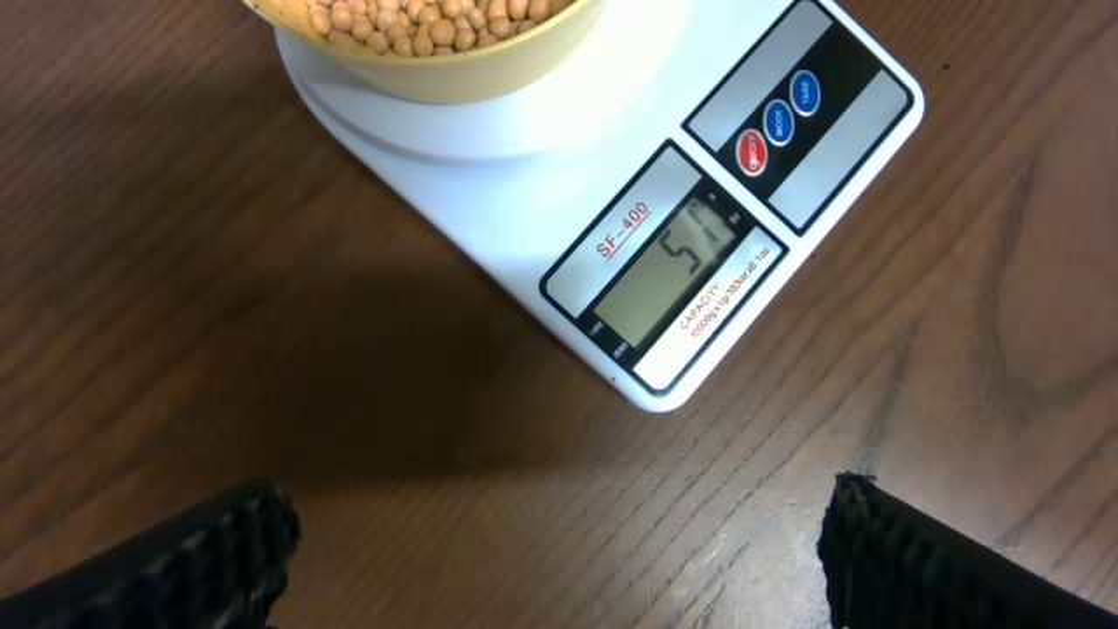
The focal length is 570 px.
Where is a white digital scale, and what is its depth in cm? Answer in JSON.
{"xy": [638, 186], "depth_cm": 18.3}
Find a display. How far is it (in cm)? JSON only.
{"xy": [676, 259], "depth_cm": 18.1}
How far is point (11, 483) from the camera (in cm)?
18.5
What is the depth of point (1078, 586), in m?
0.181
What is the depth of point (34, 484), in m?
0.184
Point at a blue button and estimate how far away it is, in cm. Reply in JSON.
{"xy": [806, 89], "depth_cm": 19.1}
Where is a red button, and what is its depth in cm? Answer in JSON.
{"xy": [752, 142], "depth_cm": 18.8}
